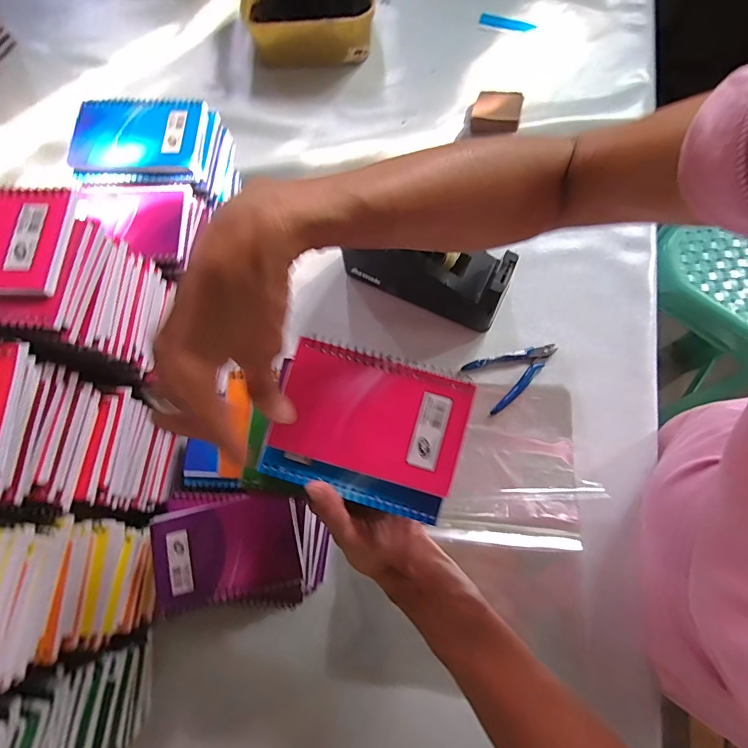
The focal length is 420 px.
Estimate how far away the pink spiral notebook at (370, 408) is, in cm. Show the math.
Edges: (283, 390), (462, 441)
True size ≈ 13.0 cm
Size in pixels = √((462 − 283)² + (441 − 390)²) = 186 px
Distance from the camera = focal length × true size / size in pixels = 420 × 13.0 / 186 = 29.4 cm
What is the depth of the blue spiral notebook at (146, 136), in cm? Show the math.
Edges: (71, 137), (203, 136)
True size ≈ 13.8 cm
Size in pixels = √((203 − 71)² + (137 − 136)²) = 132 px
Distance from the camera = focal length × true size / size in pixels = 420 × 13.8 / 132 = 43.9 cm
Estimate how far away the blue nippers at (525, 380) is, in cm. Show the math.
Edges: (460, 372), (556, 348)
True size ≈ 12.2 cm
Size in pixels = √((556 − 460)² + (372 − 348)²) = 99 px
Distance from the camera = focal length × true size / size in pixels = 420 × 12.2 / 99 = 51.8 cm
